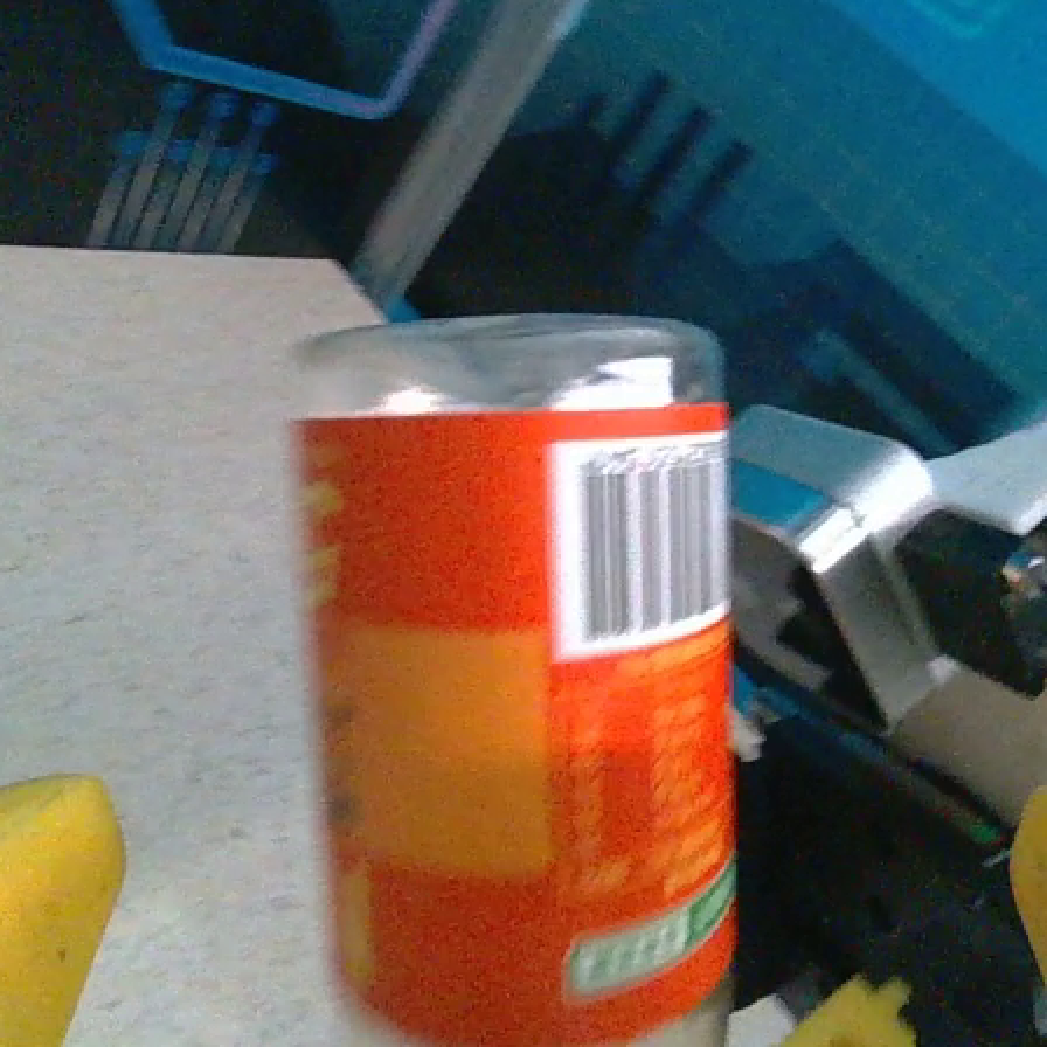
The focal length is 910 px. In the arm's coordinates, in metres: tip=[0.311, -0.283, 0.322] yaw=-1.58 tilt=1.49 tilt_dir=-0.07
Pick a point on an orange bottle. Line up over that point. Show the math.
Orange bottle: pixel (505, 706)
Going straight down, the gripper lands at: (487, 899)
Offset right in the image ≈ -0.008 m
Offset up in the image ≈ 0.011 m
Image right, in the arm's axes = (cos(yaw), sin(yaw)) = (cos(-1.58), sin(-1.58)) = (-0.009, -1.000)
Image up, in the arm's axes = (-sin(yaw), cos(yaw)) = (1.000, -0.009)
Move = offset right × image right + offset up × image up = -0.008 × (-0.009, -1.000) + 0.011 × (1.000, -0.009) = (0.011, 0.008) m
New position = tip + move = (0.311, -0.283) + (0.011, 0.008) = (0.322, -0.275) m
Distance to move = √(0.011² + 0.008²) = 0.014 m
Already lined up (within 0.02 m)? 0.014 < 0.02, so yes
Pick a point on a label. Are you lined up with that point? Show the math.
Label: pixel (435, 519)
Going straight down, the gripper lands at: (487, 899)
Offset right in the image ≈ -0.024 m
Offset up in the image ≈ 0.021 m
Image right, in the arm's axes = (cos(yaw), sin(yaw)) = (cos(-1.58), sin(-1.58)) = (-0.009, -1.000)
Image up, in the arm's axes = (-sin(yaw), cos(yaw)) = (1.000, -0.009)
Move = offset right × image right + offset up × image up = -0.024 × (-0.009, -1.000) + 0.021 × (1.000, -0.009) = (0.021, 0.024) m
New position = tip + move = (0.311, -0.283) + (0.021, 0.024) = (0.332, -0.259) m
Distance to move = √(0.021² + 0.024²) = 0.032 m
Lined up (within 0.02 m)? 0.032 ≥ 0.02, so no
